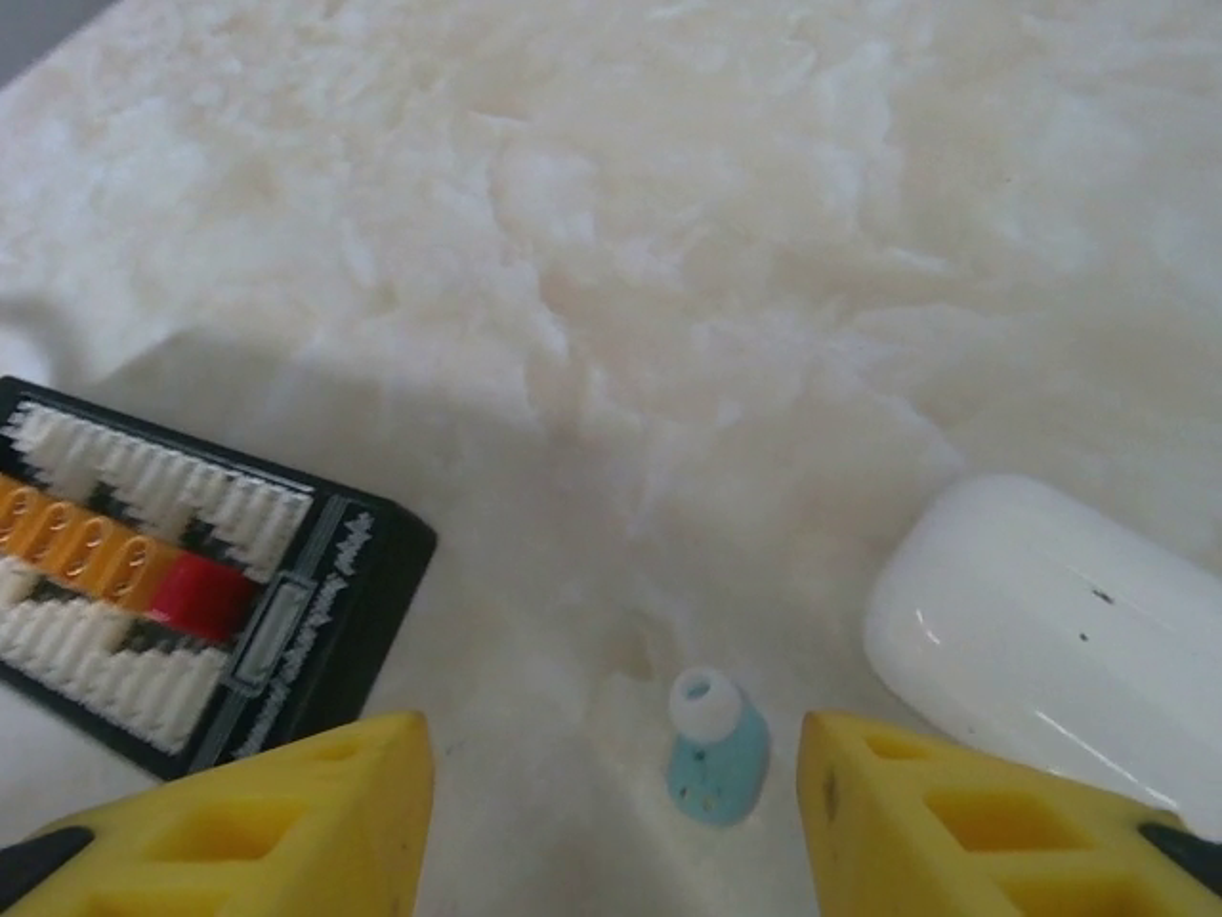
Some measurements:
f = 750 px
I'm wondering whether the loose earbud at pixel column 718, row 749 is less wide than 3.5 cm. yes
distance camera the closed white case at pixel column 1070, row 640
In cm, please. No need to be exact. Leave out the unit. 11
Can you see whether the black tray at pixel column 363, row 608 or the loose earbud at pixel column 718, row 749 is farther from the camera? black tray
